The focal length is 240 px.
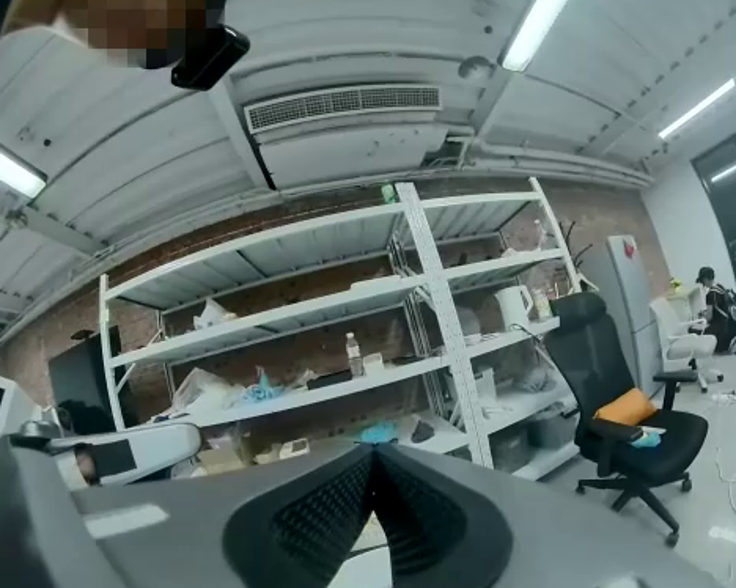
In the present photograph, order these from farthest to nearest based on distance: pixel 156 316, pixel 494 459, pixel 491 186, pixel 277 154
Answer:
1. pixel 491 186
2. pixel 156 316
3. pixel 277 154
4. pixel 494 459

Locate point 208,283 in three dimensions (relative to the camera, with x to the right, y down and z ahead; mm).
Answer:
(-1111, -96, 1497)

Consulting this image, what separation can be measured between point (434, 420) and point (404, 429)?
199 millimetres

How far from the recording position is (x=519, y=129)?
6.273ft

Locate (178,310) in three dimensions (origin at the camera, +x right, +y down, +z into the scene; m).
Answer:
(-1.555, 0.092, 1.662)

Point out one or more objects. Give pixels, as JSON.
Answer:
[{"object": "orange cushion", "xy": [636, 420]}]

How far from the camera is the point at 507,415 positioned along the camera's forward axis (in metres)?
1.02

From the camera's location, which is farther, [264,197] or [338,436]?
[264,197]

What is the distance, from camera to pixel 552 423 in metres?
1.06

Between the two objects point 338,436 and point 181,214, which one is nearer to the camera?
point 338,436

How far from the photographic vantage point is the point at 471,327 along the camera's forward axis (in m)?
1.51

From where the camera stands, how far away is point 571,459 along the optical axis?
1027mm

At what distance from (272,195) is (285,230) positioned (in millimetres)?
856

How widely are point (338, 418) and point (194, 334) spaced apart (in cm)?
109.7

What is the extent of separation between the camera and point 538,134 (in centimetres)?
195.5

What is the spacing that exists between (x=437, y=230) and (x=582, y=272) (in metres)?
1.35

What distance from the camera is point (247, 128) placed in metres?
1.41

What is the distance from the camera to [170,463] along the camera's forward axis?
107mm
